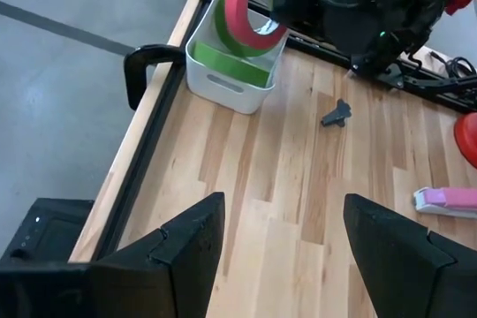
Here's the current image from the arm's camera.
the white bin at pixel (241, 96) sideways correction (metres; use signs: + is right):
-0.048
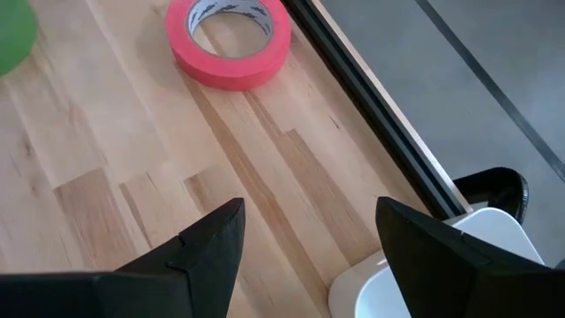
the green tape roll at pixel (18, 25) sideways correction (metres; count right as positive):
-0.252
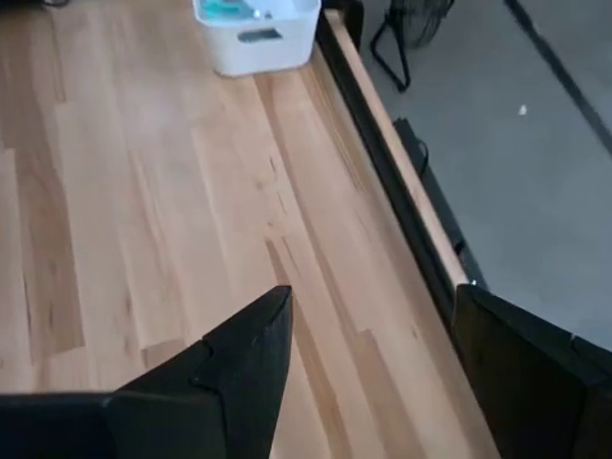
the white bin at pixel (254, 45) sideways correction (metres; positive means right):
-0.110
